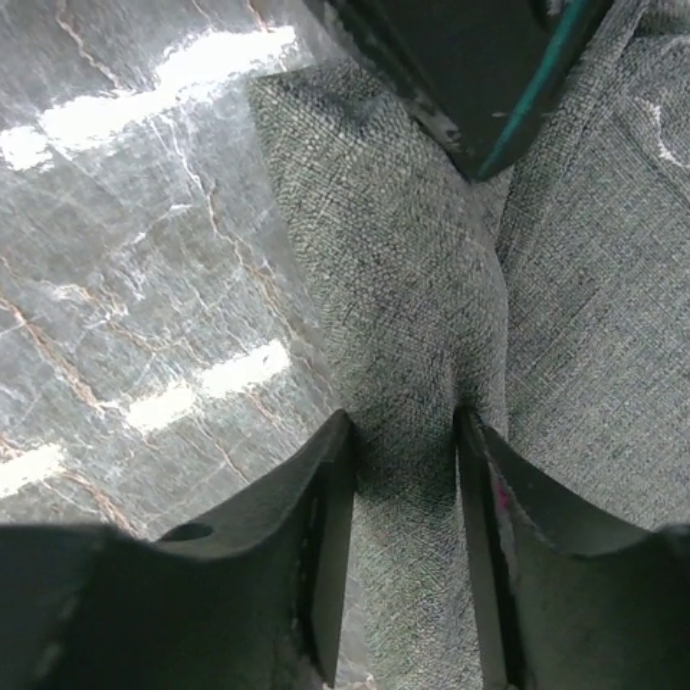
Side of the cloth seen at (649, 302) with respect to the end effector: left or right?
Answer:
Going by the photo, right.
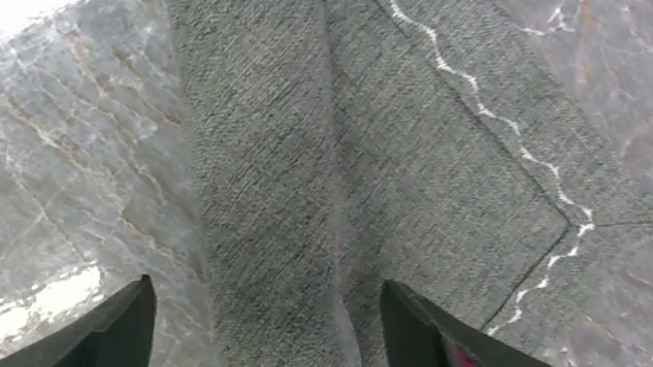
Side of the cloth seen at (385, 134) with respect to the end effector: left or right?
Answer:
Going by the photo, right.
